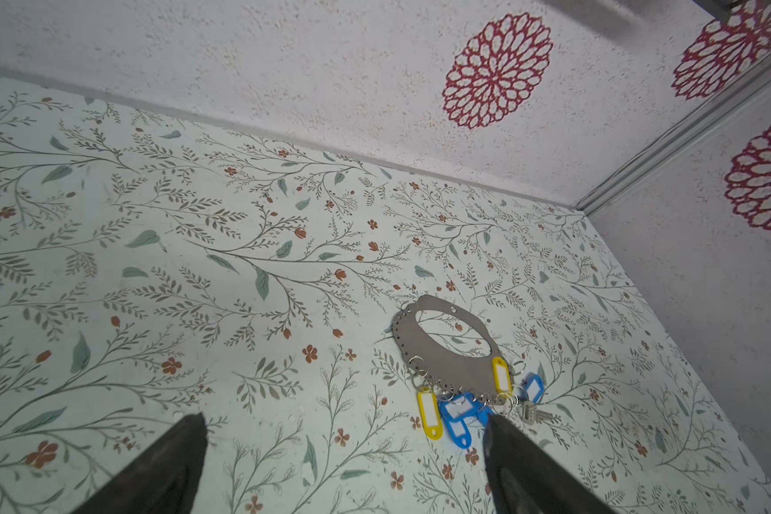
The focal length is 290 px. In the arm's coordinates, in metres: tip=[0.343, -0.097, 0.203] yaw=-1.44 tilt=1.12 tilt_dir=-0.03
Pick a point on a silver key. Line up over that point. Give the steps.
Silver key: pixel (535, 414)
Going straight down, the gripper lands at: (263, 470)
Gap right in the picture ~ 0.322 m
Gap up in the picture ~ 0.056 m
Picture right, in the arm's axes = (cos(yaw), sin(yaw)) = (cos(-1.44), sin(-1.44)) = (0.130, -0.991)
Picture up, in the arm's axes = (-sin(yaw), cos(yaw)) = (0.991, 0.130)
Move = gap right * picture right + gap up * picture up = 0.322 * (0.130, -0.991) + 0.056 * (0.991, 0.130) = (0.097, -0.312) m
Goal = tip + move = (0.343, -0.097) + (0.097, -0.312) = (0.440, -0.409) m
Distance to move = sqrt(0.097**2 + (-0.312)**2) = 0.327 m
Lined up before the move (within 0.02 m)? 0.327 >= 0.02, so no
